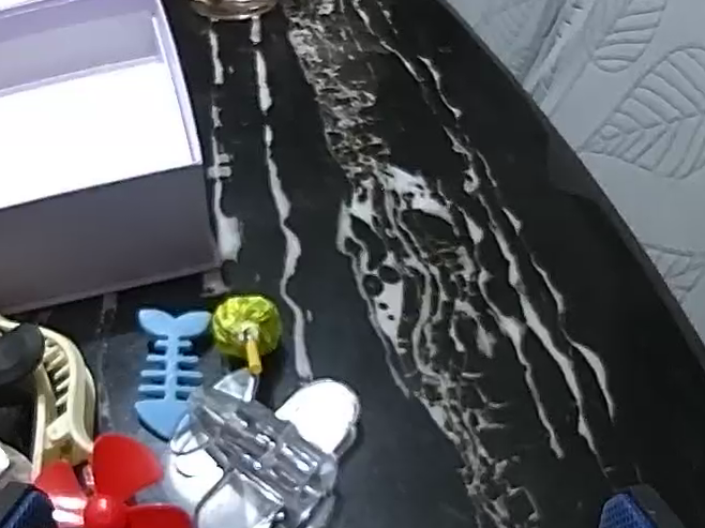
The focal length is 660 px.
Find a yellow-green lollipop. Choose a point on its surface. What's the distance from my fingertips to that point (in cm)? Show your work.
Where the fingertips would meet: at (335, 476), depth ≈ 12.9 cm
Yellow-green lollipop: at (248, 327), depth ≈ 24.0 cm
Forward = object depth - fingertip depth = 24.0 - 12.9 = 11.1 cm
Right of the fingertips ≈ -3.1 cm
Down from the fingertips ≈ -2.5 cm
Total distance = √(forward² + right² + down²) = √(11.1² + (-3.1)² + (-2.5)²) = 11.8 cm
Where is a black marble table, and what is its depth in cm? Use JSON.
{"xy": [398, 314], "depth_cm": 28.0}
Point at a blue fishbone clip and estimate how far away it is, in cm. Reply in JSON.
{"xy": [164, 378], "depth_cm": 24.6}
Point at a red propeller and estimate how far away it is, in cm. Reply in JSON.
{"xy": [108, 517], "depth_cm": 18.4}
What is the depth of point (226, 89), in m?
0.405
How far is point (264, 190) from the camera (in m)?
0.335
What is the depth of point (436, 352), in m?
0.266
